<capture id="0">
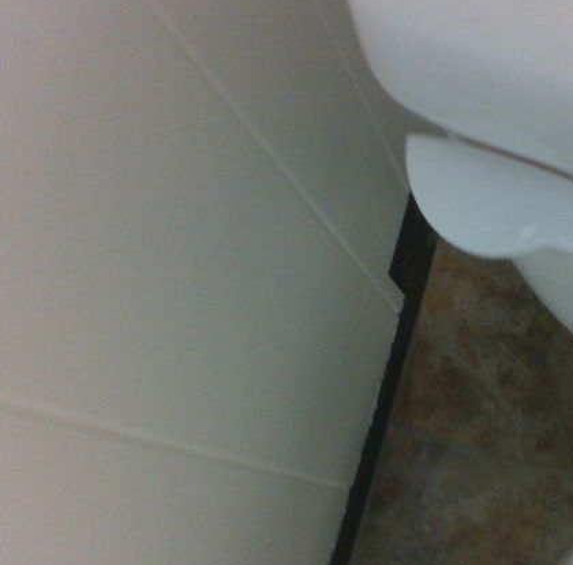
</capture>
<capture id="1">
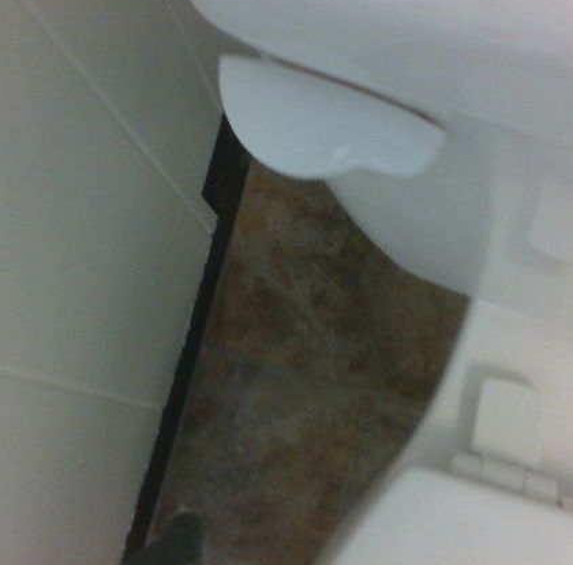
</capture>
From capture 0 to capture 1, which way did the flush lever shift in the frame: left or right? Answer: left
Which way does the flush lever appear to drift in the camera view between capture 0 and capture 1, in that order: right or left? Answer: left
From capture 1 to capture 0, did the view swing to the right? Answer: no
